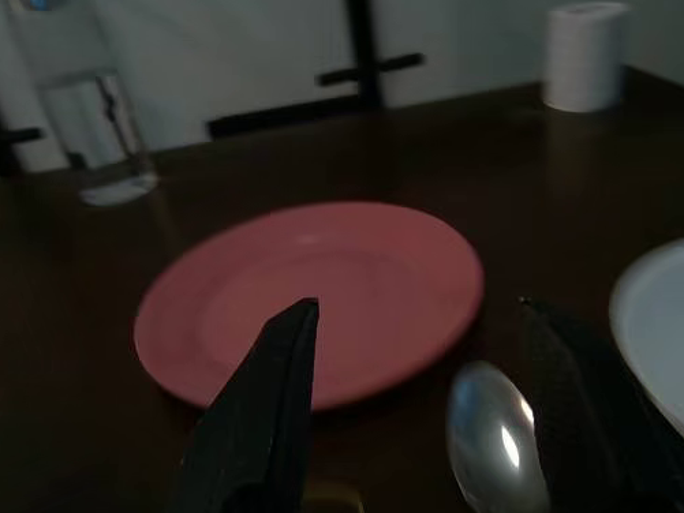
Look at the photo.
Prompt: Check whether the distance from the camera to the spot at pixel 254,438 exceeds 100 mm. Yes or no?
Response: no

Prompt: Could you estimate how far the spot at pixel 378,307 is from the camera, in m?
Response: 0.323 m

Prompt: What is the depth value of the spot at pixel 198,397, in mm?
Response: 264 mm

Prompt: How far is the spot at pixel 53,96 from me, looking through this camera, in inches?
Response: 19.6 in

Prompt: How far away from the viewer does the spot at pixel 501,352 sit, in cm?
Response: 27.0 cm

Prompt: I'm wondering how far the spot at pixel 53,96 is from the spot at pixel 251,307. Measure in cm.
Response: 30.8 cm

